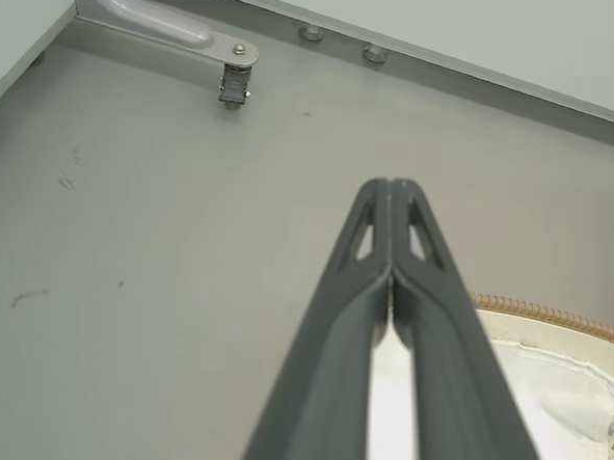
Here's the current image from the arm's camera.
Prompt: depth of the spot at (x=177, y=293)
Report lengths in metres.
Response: 0.516 metres.

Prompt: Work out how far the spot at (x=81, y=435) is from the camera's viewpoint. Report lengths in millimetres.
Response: 443 millimetres.

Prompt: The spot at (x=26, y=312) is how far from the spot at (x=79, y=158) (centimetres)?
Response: 17.3 centimetres.

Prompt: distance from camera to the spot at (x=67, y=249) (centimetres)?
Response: 51.9 centimetres.

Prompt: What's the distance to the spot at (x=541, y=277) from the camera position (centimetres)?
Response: 60.3 centimetres.

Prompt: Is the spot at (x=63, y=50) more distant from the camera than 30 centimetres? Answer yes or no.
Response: Yes.

